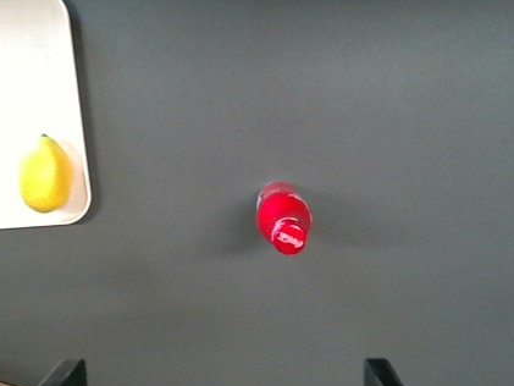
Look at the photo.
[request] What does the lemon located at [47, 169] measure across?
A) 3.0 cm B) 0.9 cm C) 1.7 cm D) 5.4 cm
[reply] D)
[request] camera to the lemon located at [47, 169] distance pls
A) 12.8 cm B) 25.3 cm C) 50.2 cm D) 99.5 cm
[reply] C)
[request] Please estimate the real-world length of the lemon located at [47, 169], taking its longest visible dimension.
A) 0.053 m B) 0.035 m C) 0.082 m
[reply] C)
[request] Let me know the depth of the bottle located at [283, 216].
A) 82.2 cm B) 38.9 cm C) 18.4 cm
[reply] B)
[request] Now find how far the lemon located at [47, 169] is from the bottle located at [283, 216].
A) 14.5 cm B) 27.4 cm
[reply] B)
